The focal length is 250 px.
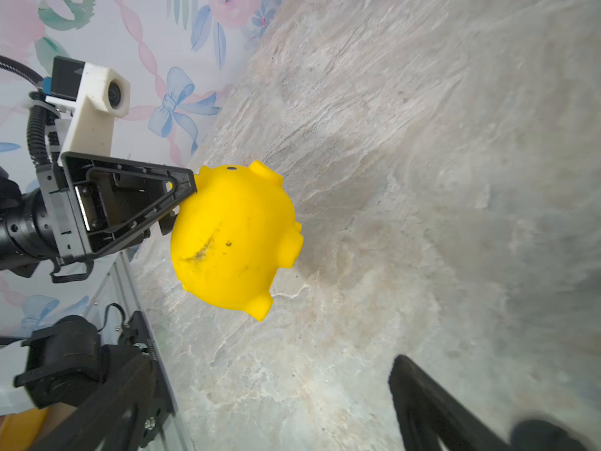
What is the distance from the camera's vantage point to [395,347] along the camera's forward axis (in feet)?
0.738

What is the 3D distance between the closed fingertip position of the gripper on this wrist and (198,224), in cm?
10.9

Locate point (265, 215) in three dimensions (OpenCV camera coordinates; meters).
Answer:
(-0.027, -0.006, 0.180)

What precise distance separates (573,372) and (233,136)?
1.605 ft

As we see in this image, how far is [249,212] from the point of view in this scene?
17.4 centimetres

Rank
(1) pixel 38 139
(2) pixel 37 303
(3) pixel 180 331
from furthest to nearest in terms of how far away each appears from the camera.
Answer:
(2) pixel 37 303, (3) pixel 180 331, (1) pixel 38 139

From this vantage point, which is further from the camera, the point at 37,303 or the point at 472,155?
the point at 37,303

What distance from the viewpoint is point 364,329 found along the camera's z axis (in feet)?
0.794

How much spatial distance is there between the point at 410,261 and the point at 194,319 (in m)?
0.303

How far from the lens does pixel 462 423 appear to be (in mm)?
72

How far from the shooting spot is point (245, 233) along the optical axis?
0.569 ft

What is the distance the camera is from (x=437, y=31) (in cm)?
31.2

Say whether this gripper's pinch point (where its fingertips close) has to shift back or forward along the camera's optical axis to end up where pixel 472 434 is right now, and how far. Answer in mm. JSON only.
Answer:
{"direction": "back", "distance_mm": 26}

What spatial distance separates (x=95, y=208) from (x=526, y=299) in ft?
0.993

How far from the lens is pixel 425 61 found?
1.006 ft

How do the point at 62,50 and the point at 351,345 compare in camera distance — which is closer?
the point at 351,345

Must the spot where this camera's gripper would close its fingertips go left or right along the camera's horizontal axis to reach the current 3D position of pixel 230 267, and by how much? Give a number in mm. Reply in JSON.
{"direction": "left", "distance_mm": 40}

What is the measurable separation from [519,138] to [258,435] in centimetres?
35.1

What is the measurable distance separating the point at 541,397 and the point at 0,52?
0.720 meters

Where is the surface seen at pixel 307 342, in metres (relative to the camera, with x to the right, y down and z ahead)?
(0.005, 0.113, 0.265)

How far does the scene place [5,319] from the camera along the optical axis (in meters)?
0.473

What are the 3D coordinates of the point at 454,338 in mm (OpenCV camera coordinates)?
(117, 81, 208)

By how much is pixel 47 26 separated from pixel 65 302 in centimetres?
52.5

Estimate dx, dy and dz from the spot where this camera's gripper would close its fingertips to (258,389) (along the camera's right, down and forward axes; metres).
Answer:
(-0.038, 0.118, 0.180)

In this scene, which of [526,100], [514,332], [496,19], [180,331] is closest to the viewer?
[514,332]

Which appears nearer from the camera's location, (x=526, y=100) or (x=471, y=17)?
(x=526, y=100)

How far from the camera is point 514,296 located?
20.0cm
